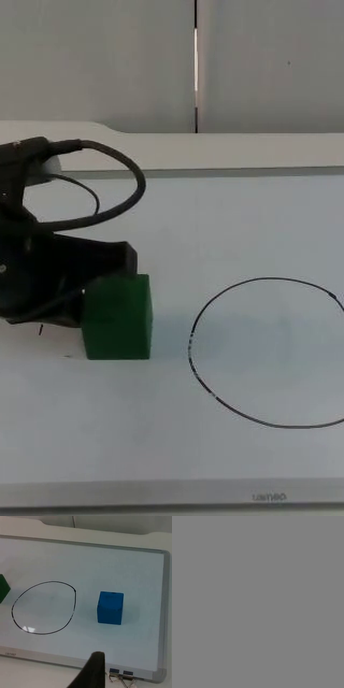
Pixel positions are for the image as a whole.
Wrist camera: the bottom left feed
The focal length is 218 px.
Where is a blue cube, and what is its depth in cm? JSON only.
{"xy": [110, 607], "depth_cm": 43.4}
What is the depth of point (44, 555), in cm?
63.5
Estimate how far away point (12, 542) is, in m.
0.68
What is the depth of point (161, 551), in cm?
63.9
